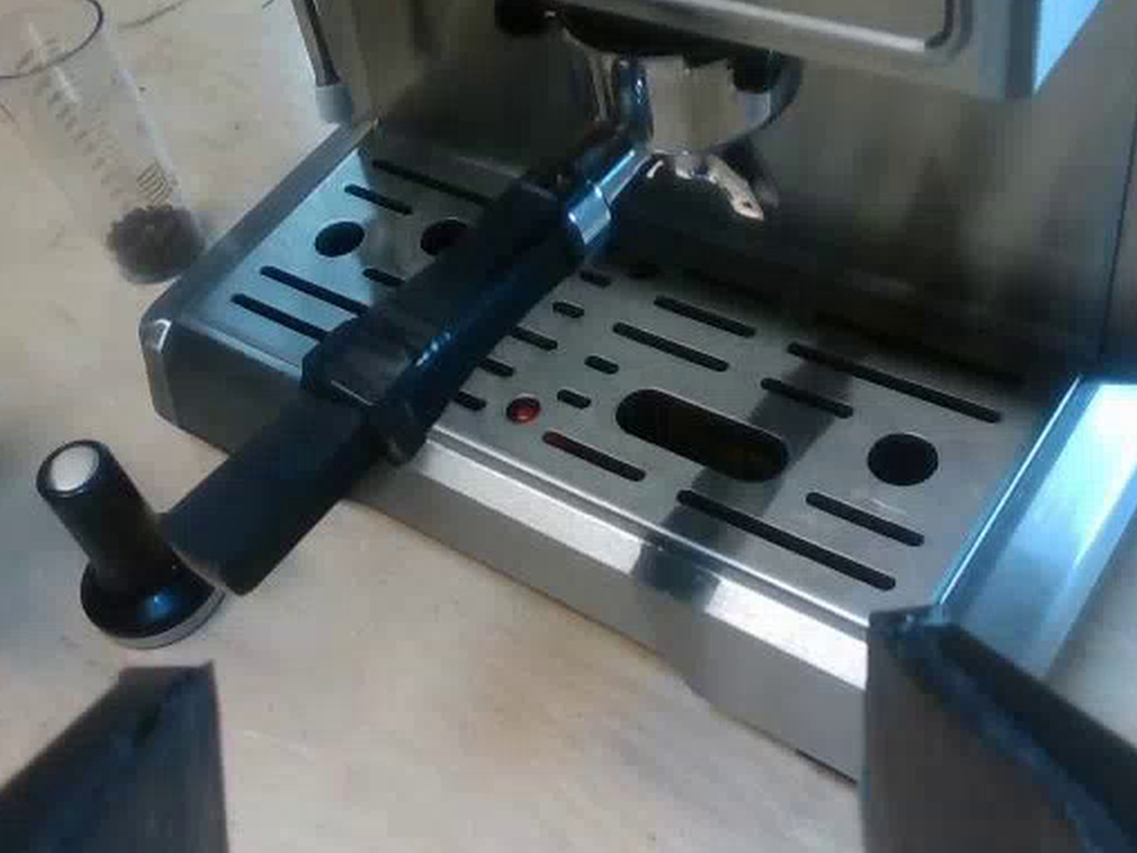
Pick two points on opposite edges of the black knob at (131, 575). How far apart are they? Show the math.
Physical span ~ 7.6 cm
Edges: (42, 461), (180, 637)
Span in the image = sqrt((180 - 42)**2 + (637 - 461)**2) = 224 px
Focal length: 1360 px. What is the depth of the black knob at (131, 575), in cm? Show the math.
Distance = focal length * physical span / span in the image = 1360 * 7.6 / 224 = 46.1 cm
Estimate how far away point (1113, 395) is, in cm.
39.6
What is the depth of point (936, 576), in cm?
36.6
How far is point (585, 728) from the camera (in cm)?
42.1
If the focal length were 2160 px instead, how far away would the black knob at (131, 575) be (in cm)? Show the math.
Distance = focal length * physical span / span in the image = 2160 * 7.6 / 224 = 73.3 cm
